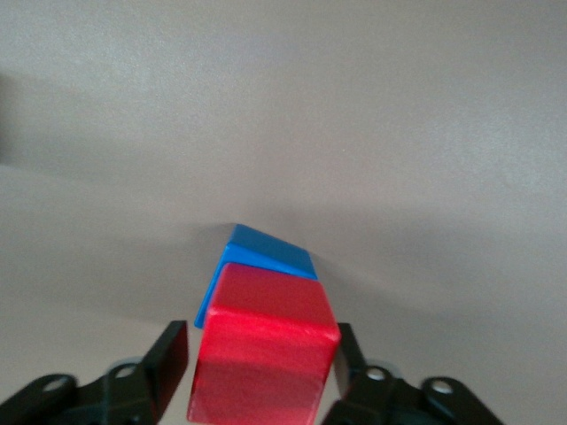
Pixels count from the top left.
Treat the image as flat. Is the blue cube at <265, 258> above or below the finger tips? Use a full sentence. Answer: The blue cube at <265, 258> appears above the finger tips in the image.
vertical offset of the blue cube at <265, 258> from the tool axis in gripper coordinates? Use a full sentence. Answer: The gripper's vertical error to the blue cube at <265, 258>, expressed in its own frame, is 3.5 centimetres up.
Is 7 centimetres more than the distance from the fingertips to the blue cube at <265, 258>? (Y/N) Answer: Y
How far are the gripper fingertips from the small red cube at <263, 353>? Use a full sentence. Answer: The small red cube at <263, 353> is located 3.8 centimetres from the end effector's fingertips.
